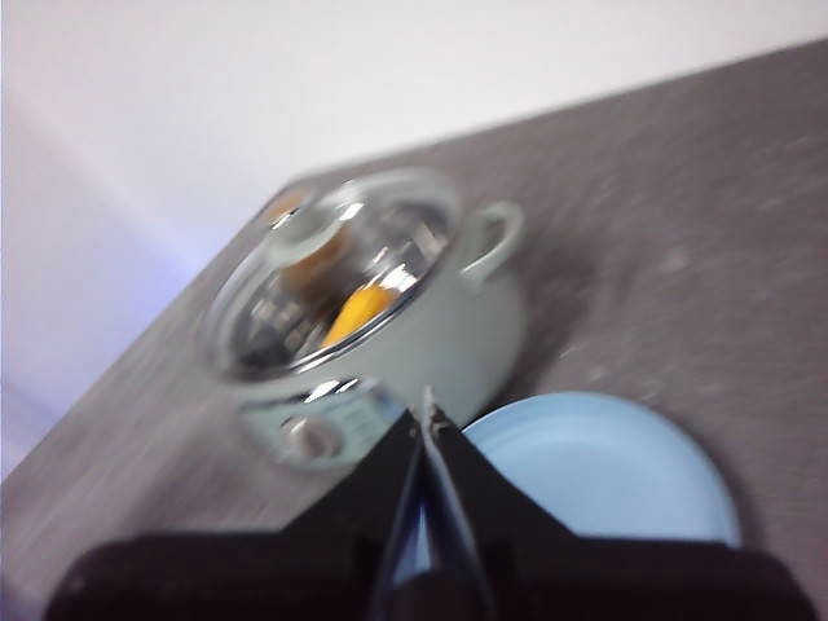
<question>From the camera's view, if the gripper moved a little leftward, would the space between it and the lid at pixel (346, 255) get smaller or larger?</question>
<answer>Smaller</answer>
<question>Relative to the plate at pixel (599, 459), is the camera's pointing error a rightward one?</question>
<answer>No</answer>
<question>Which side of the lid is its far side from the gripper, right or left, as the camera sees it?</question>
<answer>Left</answer>
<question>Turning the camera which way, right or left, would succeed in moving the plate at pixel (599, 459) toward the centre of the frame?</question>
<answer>Right</answer>
